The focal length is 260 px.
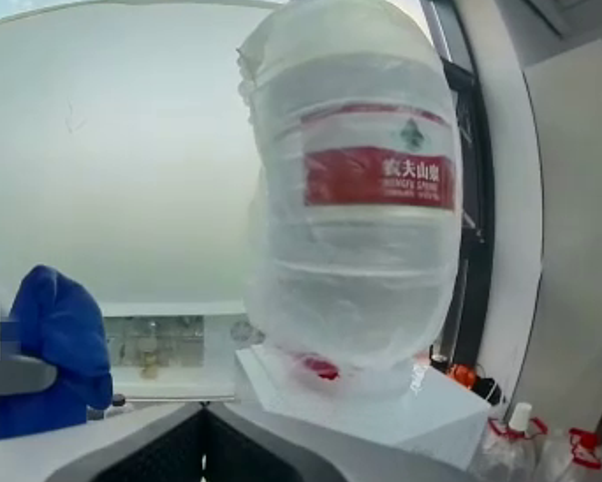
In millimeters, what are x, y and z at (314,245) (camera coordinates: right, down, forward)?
(13, 4, 274)

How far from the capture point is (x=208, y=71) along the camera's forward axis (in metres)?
0.837

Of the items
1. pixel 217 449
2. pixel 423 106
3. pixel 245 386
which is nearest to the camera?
pixel 217 449

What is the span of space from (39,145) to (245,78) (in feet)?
2.740

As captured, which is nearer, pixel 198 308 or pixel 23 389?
pixel 23 389

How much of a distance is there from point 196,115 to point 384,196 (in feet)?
2.618

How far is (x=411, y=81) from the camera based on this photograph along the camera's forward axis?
262mm

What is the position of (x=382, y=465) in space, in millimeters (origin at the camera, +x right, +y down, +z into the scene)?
(27, 60, 62)

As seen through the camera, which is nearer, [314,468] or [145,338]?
[314,468]

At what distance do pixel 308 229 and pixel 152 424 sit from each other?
0.229 meters

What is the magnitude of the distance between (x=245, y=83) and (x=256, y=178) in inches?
23.05

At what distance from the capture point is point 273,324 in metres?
0.300

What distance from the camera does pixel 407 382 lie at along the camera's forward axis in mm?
341

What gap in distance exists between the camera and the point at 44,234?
0.612 m

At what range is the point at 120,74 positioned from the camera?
0.710 metres

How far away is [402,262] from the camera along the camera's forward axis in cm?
26.3

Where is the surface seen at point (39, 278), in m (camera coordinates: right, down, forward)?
(-0.175, 0.022, 0.122)

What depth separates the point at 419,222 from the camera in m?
0.266

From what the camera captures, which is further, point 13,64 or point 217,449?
point 13,64

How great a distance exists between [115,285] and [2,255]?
17.84 inches

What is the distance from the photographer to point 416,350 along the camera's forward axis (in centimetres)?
30.6

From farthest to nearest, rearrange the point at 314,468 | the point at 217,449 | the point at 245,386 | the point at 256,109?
the point at 245,386, the point at 256,109, the point at 217,449, the point at 314,468

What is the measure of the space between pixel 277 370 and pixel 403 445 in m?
0.196
